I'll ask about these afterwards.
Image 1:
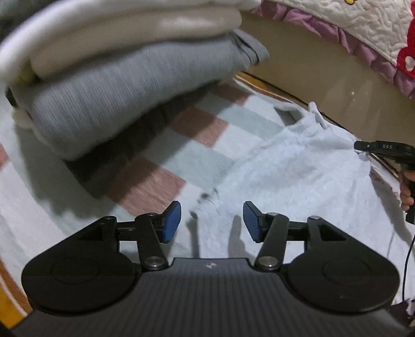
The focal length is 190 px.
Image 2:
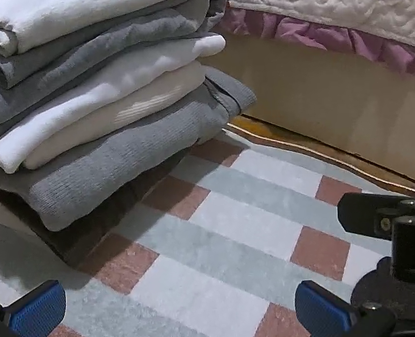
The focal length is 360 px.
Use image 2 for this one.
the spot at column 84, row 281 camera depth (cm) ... 37.0
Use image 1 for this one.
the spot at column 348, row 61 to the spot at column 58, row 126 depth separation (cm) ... 21.1
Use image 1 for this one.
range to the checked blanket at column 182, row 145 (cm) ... 25.7
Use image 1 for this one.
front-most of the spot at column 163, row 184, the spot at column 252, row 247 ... spot at column 252, row 247
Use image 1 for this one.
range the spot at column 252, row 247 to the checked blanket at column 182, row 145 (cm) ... 15.7
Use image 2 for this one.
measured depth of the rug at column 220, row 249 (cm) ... 42.5
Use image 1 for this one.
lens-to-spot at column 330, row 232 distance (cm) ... 7.8
